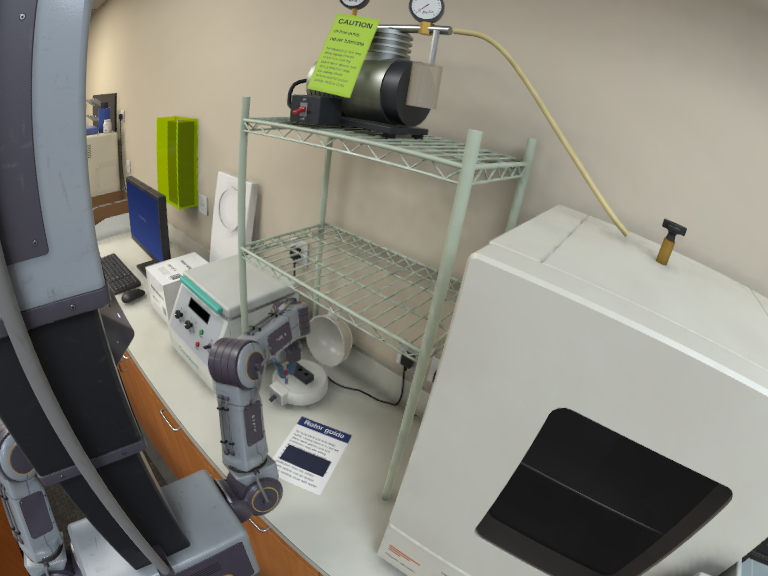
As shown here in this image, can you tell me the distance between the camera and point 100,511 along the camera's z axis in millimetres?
311

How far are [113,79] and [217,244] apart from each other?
2.031 meters

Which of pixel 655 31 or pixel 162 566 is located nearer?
pixel 162 566

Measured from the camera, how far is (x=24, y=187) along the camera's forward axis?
16.0 cm

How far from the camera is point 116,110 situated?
6.825 feet

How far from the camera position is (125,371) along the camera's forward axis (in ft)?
4.726

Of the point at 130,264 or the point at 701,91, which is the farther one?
the point at 130,264

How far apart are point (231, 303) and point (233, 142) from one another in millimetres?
654

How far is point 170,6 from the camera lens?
1.320 m

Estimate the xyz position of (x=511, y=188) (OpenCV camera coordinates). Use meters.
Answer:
(0.256, -0.200, 0.725)

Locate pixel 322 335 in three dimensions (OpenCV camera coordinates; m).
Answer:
(-0.192, 0.148, 1.179)

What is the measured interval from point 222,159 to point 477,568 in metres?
1.479

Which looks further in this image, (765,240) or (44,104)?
(765,240)

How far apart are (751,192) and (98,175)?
312.1 cm

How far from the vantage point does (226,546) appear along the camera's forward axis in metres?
0.475

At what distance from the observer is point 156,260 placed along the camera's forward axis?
1.409m

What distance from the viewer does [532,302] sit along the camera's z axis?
1.043 ft

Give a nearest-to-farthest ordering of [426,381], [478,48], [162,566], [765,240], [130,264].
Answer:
[162,566]
[765,240]
[478,48]
[426,381]
[130,264]

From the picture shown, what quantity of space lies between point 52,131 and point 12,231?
0.228 ft

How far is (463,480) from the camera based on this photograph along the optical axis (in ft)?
1.432

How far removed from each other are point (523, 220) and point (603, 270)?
392 millimetres

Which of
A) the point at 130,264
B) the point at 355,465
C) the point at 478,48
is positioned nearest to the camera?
the point at 478,48

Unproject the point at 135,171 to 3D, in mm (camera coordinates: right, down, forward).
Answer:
(-1601, -751, 2036)
